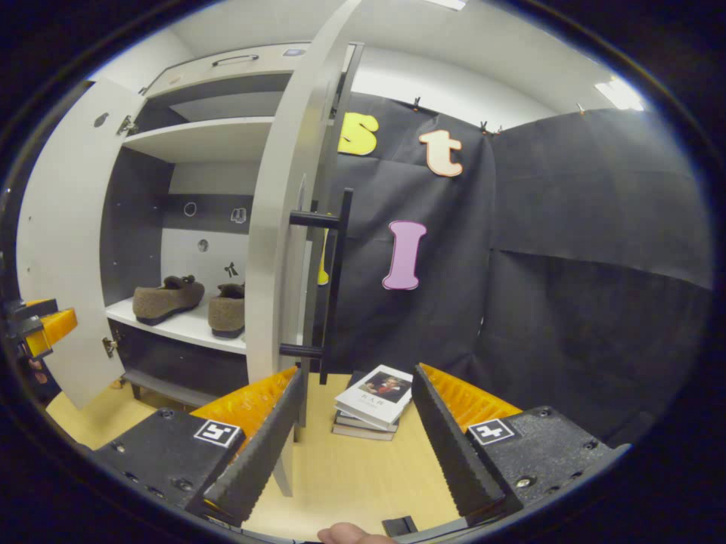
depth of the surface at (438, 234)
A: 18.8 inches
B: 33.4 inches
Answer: B
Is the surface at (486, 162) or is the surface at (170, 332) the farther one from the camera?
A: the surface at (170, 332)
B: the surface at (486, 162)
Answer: B
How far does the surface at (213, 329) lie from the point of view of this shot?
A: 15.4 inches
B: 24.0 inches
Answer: A
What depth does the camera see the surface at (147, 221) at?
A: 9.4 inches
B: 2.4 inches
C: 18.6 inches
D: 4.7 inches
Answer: C
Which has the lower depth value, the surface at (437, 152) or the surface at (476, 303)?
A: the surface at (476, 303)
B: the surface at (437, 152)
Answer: B
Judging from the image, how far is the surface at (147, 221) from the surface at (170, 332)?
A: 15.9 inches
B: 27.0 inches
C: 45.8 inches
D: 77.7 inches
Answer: A
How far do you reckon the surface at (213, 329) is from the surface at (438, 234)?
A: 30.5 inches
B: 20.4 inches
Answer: A
